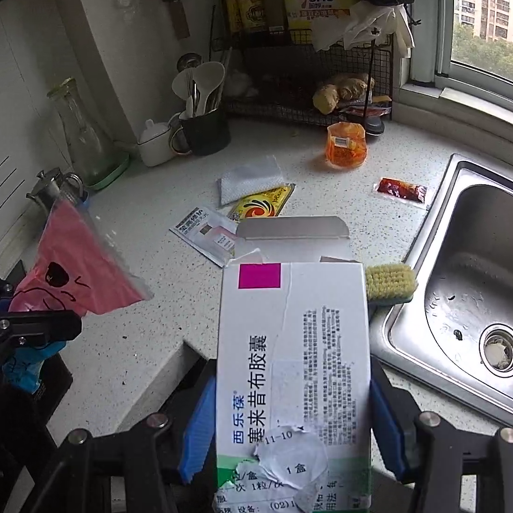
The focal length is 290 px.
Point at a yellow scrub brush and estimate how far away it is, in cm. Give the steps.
Position in the image: (390, 282)
Endpoints: (390, 263), (392, 305)
Span in pixels = √((392 - 390)² + (305 - 263)²) = 42 px
Real span ≈ 3.9 cm
Depth = focal length · real span / span in pixels = 290 · 3.9 / 42 = 26.9 cm
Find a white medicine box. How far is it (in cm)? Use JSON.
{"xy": [293, 369], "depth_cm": 10.1}
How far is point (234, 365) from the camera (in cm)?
10.3
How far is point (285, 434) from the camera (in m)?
0.09
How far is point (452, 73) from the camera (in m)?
0.40
